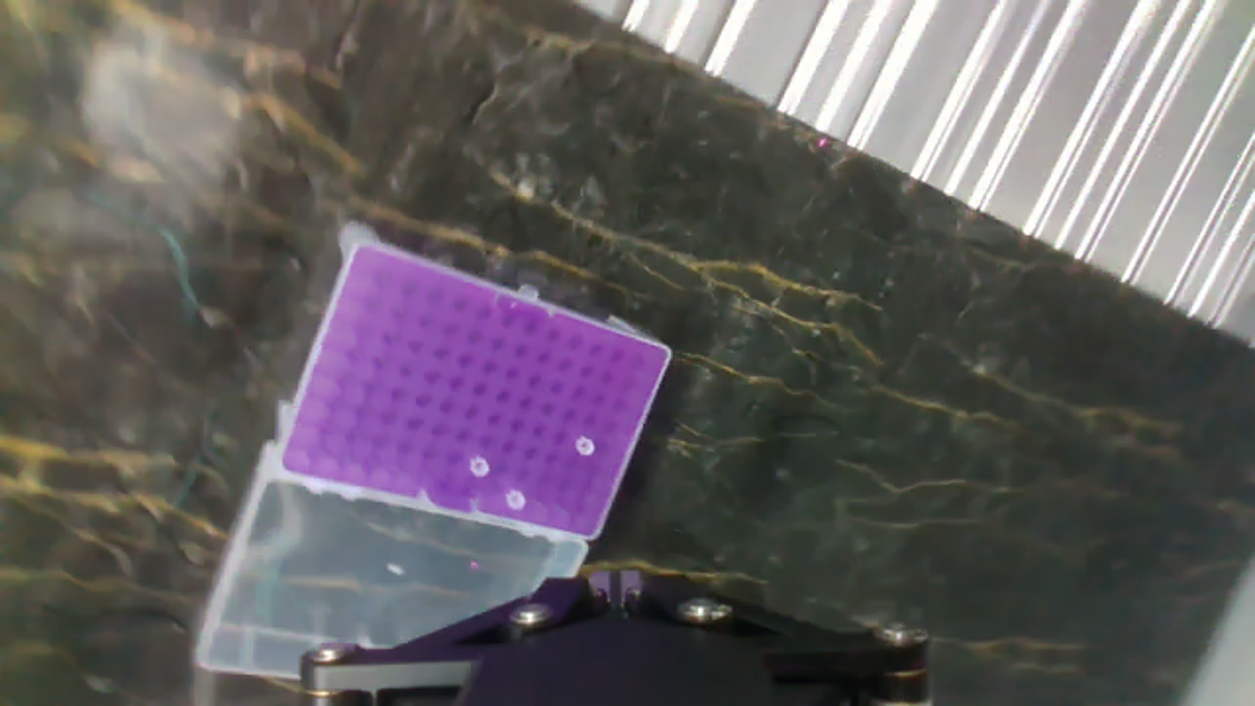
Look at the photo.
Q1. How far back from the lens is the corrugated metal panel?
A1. 44.2 cm

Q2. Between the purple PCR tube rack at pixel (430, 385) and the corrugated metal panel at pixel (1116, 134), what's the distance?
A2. 35.9 cm

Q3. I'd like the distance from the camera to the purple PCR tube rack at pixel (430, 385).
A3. 29.9 cm

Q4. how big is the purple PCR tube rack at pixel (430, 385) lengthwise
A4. 11.9 cm

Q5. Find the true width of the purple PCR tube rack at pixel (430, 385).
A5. 8.1 cm

